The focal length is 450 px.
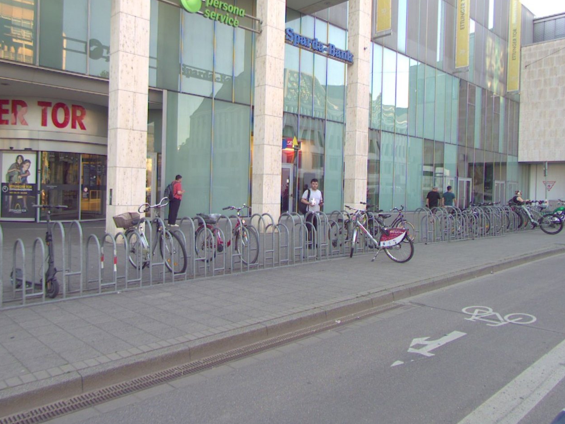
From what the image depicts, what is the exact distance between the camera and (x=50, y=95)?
13977mm

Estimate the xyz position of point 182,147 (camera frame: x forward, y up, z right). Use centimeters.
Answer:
(1562, 222, -361)

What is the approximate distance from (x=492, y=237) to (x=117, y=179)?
11.6m

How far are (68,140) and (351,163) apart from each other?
35.1 feet

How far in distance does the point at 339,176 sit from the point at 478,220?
8.56 metres

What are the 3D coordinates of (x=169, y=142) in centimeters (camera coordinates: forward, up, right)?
(1518, 233, -398)

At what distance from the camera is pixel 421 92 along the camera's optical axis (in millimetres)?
28504

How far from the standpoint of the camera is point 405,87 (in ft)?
89.0

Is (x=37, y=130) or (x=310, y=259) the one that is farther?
(x=37, y=130)

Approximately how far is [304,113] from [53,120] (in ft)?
35.9

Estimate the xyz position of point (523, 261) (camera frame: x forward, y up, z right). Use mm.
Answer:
(10528, -1003, 5117)

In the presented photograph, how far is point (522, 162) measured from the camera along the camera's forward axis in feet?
139

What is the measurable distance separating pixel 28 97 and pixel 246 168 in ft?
27.6

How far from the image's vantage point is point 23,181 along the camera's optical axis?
14.2 meters

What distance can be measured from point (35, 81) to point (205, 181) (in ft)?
22.0

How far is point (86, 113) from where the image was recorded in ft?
48.7

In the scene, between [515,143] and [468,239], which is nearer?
[468,239]

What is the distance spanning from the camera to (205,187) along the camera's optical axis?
16.5m

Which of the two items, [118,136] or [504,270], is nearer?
[504,270]

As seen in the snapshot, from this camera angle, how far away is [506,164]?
46.3m

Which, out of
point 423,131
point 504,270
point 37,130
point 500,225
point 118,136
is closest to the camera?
point 504,270

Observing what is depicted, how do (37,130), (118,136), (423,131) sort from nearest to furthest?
(118,136), (37,130), (423,131)

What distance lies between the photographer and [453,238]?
14.0m
